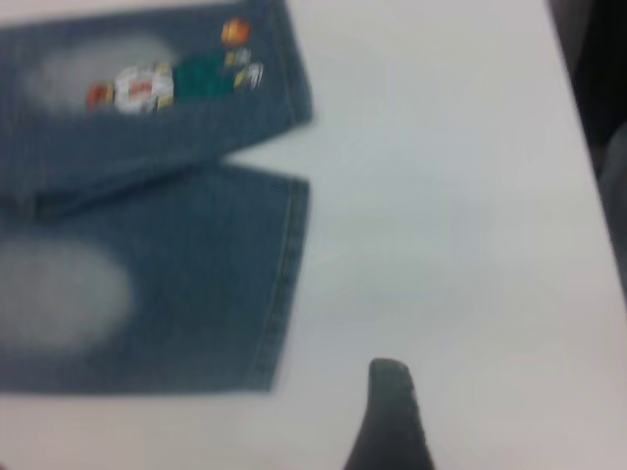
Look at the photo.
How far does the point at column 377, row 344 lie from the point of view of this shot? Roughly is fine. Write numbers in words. Forty-two centimetres.
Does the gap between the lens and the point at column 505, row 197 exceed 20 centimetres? Yes.
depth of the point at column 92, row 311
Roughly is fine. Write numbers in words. Forty-five centimetres.
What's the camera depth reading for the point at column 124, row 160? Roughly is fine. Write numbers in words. Fifty-two centimetres.
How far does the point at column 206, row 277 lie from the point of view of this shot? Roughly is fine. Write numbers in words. Forty-six centimetres.
